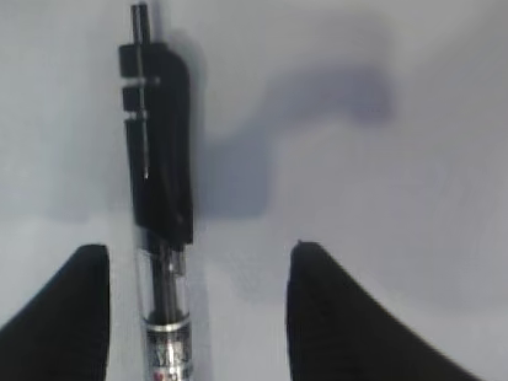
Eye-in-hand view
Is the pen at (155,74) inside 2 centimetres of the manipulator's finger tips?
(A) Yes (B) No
B

